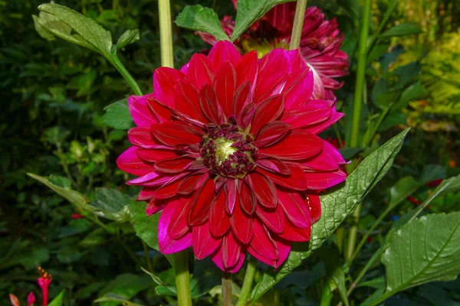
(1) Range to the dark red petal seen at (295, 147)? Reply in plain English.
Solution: It's about 37.6 centimetres away.
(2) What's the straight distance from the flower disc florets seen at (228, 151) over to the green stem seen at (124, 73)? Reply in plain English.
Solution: approx 8.6 centimetres
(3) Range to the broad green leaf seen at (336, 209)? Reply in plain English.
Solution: Looks like 39.0 centimetres.
